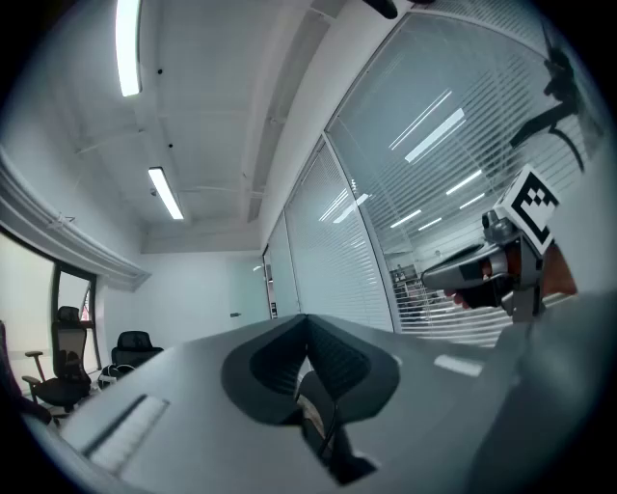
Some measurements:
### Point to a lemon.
I can't tell, because I don't see any lemon.

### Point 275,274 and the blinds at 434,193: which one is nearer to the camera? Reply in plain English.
Looking at point 275,274 and the blinds at 434,193, what sits nearer the lens is the blinds at 434,193.

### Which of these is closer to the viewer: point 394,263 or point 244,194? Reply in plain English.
Looking at point 394,263 and point 244,194, what sits nearer the lens is point 394,263.

